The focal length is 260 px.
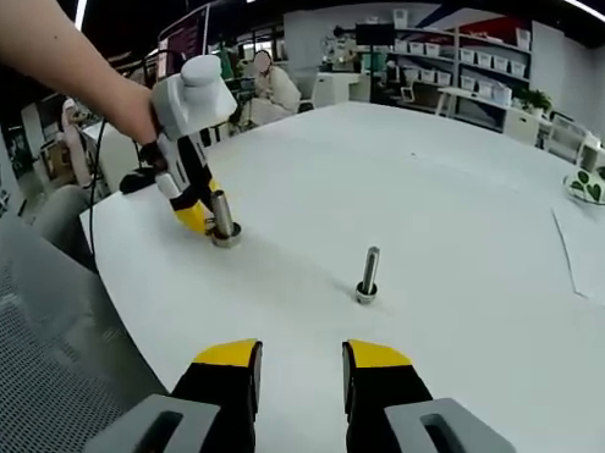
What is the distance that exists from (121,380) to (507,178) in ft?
2.375

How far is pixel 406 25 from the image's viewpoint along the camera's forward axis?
3758 mm

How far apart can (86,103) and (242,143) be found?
48.6 centimetres

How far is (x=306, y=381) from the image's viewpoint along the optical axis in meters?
0.171

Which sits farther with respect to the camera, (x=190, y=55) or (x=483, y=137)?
(x=483, y=137)

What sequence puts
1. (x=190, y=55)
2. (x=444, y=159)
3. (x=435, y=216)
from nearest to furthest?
(x=435, y=216)
(x=444, y=159)
(x=190, y=55)

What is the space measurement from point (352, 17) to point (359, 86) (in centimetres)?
194.1

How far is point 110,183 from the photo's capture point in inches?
70.28

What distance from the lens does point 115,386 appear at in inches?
5.91

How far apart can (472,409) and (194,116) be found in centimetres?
35.3

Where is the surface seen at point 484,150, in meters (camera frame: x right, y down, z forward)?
(0.520, -0.215, 0.578)

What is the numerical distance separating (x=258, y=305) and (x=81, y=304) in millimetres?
218

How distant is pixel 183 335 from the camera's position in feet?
0.672

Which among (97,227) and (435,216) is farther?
(97,227)

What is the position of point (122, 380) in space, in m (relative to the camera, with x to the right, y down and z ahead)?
(-0.161, 0.140, 0.159)

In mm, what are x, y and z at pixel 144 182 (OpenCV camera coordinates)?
(-343, -98, 483)

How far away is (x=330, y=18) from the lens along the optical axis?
4119 millimetres

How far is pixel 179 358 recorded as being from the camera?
185 millimetres

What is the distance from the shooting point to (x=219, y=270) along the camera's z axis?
0.274 m

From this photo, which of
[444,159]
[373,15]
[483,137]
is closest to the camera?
[444,159]

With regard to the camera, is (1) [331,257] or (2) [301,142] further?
(2) [301,142]

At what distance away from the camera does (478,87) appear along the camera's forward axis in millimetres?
3503

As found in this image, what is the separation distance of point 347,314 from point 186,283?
0.566 ft
